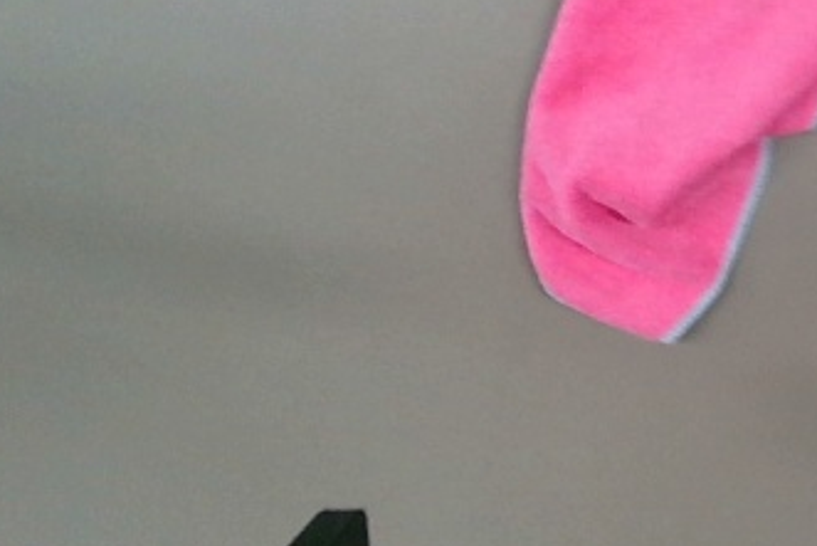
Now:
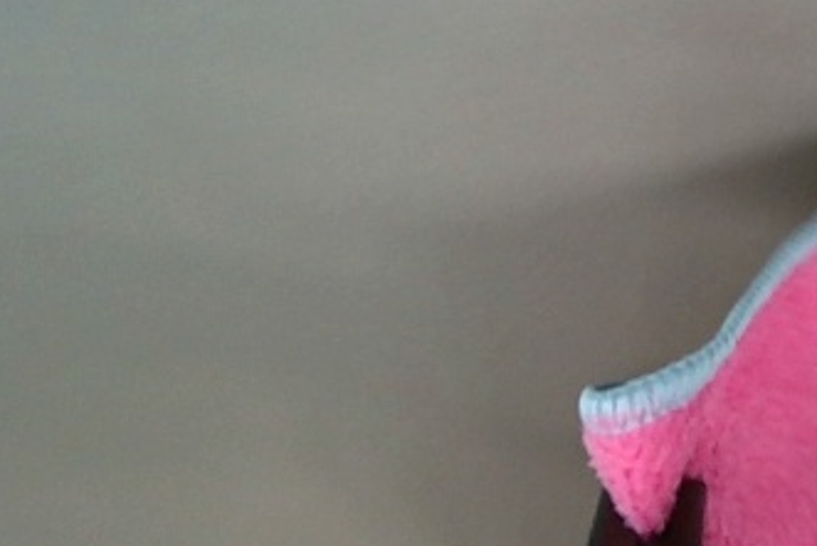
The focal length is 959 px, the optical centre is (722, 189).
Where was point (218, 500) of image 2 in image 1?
[339, 75]
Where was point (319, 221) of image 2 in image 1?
out of view
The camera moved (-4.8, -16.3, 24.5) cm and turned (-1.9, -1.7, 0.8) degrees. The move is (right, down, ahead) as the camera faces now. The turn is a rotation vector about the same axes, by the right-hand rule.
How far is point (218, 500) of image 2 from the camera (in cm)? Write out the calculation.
Match in image 1: (339, 75)
Lens distortion: small
Without the rotation = (339, 75) rotated by (1.9, 1.7, -0.8) degrees = (368, 49)
Disparity in y = 49 - 500 = -451 px
Pixels from centre = 49 - 189 = -140 px
Depth = (focal length · move down - pixels from centre · move ahead) / disparity = (959 · (-16.3) - (-140) · 24.5) / (-451) = (-15631.7 - (-3430)) / (-451) = -12201.7 / (-451) = 27.1 cm
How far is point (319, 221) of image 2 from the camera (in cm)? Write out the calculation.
Match in image 1: out of view, so can't triangulate
Estimated depth ≈ 25.2 cm
